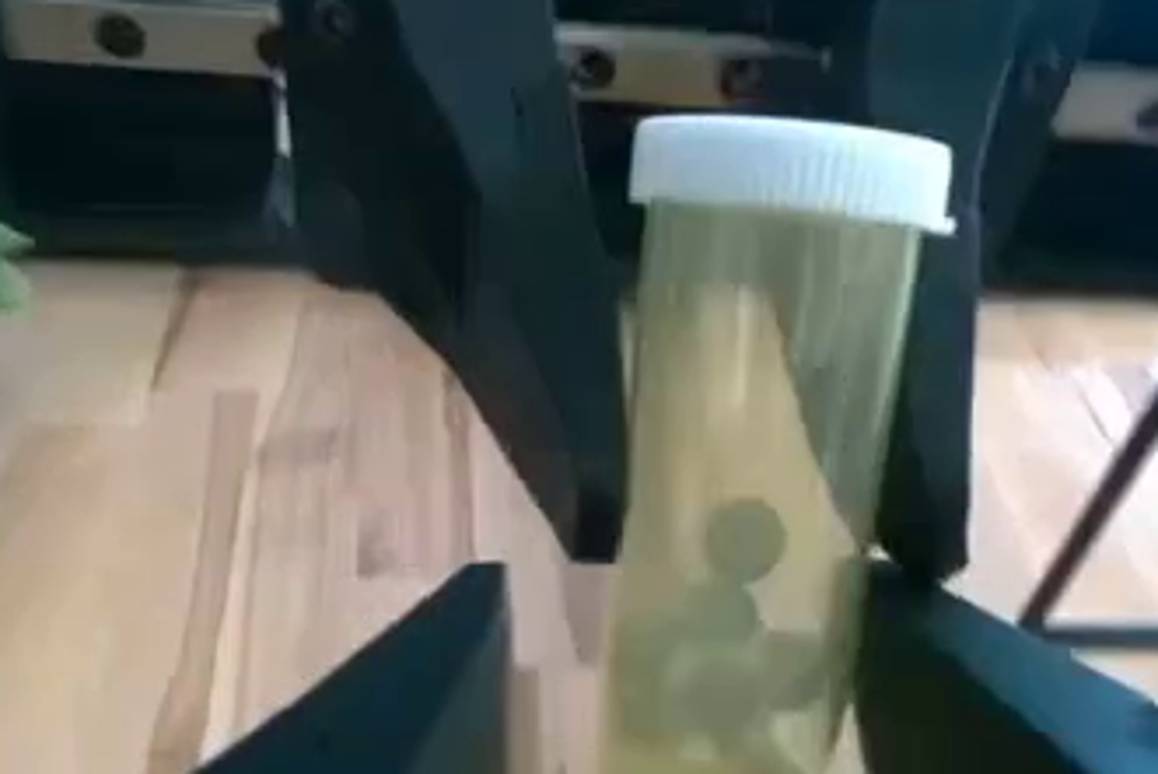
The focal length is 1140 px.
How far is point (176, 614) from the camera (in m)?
0.389
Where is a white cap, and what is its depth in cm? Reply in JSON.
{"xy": [732, 162], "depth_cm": 8.8}
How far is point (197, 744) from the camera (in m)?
0.355
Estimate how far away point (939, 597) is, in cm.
9.6
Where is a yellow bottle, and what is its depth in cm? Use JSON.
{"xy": [795, 204], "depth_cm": 8.7}
